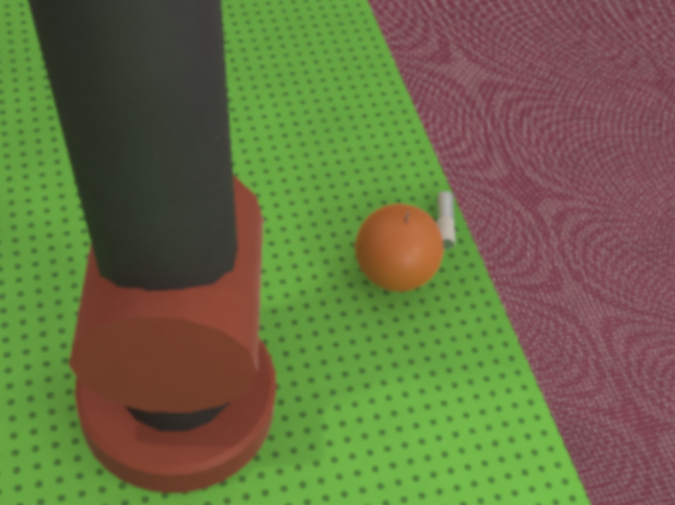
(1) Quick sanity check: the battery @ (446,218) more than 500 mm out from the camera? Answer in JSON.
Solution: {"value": true}
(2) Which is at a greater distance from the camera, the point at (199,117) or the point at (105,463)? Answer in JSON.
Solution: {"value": "point at (105,463)"}
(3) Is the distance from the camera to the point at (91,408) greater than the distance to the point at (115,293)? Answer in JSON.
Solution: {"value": true}
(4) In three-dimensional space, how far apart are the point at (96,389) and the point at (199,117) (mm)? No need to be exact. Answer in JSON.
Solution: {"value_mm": 194}
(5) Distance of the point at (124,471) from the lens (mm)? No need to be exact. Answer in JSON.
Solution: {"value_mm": 600}
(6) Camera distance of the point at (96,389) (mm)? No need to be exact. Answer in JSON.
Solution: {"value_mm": 529}
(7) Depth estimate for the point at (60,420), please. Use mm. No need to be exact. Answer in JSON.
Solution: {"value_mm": 639}
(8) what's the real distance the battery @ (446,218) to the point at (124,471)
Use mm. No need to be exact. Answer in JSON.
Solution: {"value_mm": 320}
